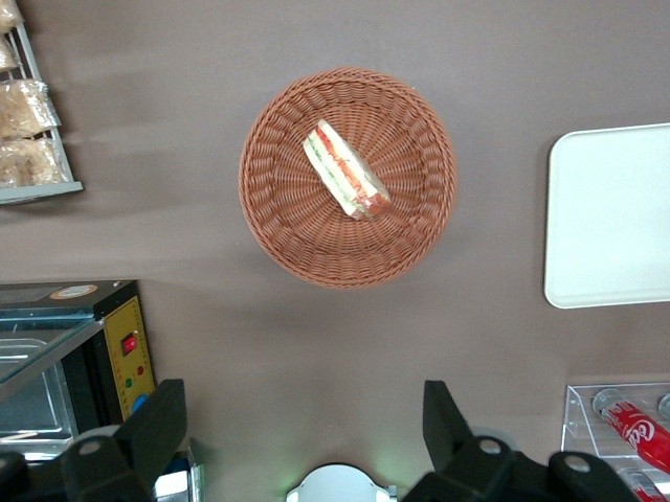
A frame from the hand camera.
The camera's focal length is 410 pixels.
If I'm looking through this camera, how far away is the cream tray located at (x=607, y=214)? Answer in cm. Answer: 59.7
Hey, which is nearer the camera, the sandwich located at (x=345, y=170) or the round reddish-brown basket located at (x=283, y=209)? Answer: sandwich
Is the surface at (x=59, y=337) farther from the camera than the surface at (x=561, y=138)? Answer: no
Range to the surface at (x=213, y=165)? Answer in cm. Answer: 60.0
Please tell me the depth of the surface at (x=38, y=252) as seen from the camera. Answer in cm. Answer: 64.3
